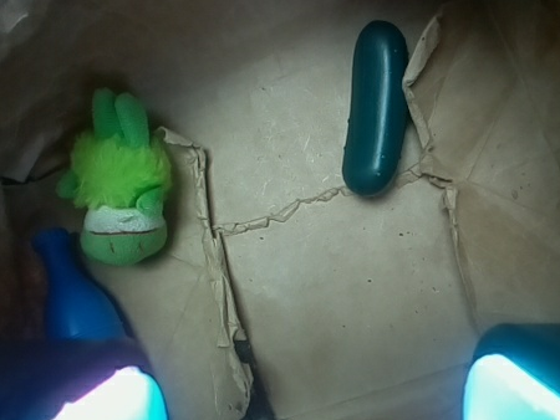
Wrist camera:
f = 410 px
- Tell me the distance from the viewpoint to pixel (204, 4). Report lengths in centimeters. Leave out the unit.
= 17.3
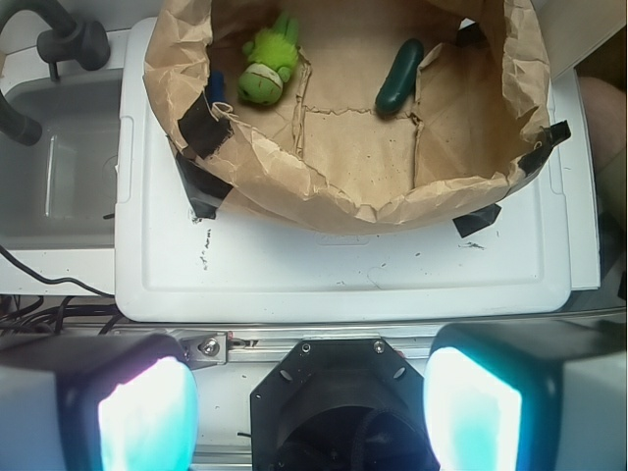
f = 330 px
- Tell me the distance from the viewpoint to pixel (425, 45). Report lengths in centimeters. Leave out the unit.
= 29.2
